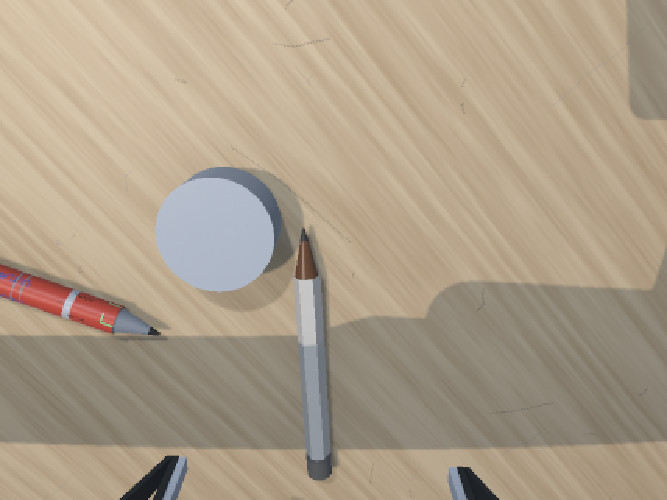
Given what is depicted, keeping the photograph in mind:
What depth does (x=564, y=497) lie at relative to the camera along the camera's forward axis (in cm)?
24.6

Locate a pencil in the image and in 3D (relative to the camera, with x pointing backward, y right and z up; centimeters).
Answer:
(312, 362), at (-21.8, -0.8, -4.3)

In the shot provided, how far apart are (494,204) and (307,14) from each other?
92 millimetres

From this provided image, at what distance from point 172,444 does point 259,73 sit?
0.518 feet

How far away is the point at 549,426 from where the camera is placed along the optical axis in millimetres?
235

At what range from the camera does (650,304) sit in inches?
8.49

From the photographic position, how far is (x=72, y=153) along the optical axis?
205 mm

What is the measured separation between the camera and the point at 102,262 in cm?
21.8

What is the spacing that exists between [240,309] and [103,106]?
89 millimetres

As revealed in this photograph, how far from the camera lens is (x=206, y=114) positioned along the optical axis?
199 mm

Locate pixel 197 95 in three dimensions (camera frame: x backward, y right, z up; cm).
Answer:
(-19.7, -4.7, 5.3)

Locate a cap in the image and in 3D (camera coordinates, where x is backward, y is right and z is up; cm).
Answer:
[218, 229], at (-19.2, -3.9, 0.7)

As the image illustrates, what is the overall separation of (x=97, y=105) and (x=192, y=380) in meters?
0.11

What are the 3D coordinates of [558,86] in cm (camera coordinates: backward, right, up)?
(-19.2, 7.5, 5.5)

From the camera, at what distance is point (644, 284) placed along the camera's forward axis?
8.40 inches

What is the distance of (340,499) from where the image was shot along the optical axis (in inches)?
9.86
